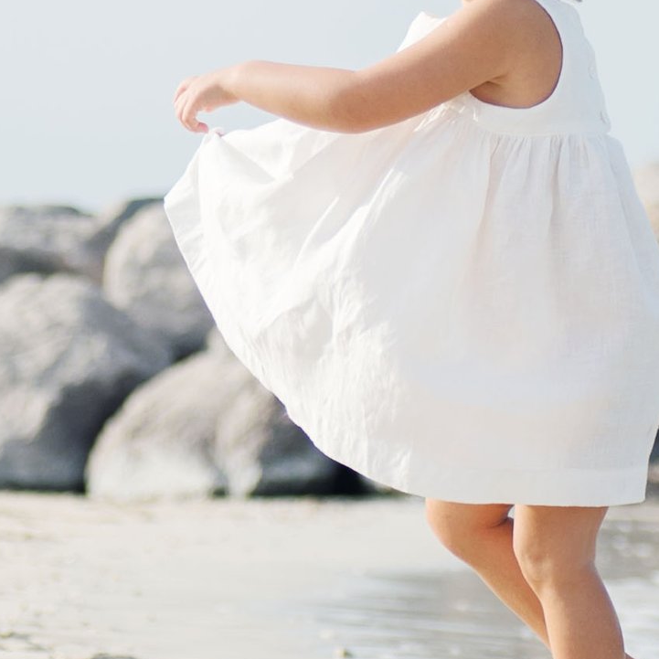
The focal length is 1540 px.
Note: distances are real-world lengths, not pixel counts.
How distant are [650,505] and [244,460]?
2887 millimetres

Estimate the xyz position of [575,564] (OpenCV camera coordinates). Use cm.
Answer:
(41, 40, 257)

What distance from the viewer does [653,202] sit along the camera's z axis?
14.1 metres

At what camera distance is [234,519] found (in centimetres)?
854

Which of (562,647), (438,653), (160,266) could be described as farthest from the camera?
(160,266)

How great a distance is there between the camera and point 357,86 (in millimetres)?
2595

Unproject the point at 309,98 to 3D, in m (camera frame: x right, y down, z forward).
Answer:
(-0.03, -0.39, 2.65)

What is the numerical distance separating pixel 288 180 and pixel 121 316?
375 inches

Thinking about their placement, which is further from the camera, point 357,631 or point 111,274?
point 111,274

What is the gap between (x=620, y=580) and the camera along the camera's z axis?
644cm

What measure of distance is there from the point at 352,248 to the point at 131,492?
799cm

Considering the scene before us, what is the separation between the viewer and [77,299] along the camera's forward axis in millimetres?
11755

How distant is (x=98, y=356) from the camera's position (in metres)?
11.4

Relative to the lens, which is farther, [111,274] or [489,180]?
[111,274]

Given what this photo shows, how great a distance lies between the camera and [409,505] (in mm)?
9909

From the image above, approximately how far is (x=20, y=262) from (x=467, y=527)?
11692 millimetres

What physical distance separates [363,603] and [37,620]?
1.42m

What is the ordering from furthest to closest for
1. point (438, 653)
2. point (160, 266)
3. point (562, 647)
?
point (160, 266), point (438, 653), point (562, 647)

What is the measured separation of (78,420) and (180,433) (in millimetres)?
1006

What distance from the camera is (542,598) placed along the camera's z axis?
2.60m

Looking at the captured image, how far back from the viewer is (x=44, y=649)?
380 centimetres

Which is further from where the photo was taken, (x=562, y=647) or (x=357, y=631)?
(x=357, y=631)

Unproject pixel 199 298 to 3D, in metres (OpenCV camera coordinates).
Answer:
(-1.14, -0.27, 13.51)
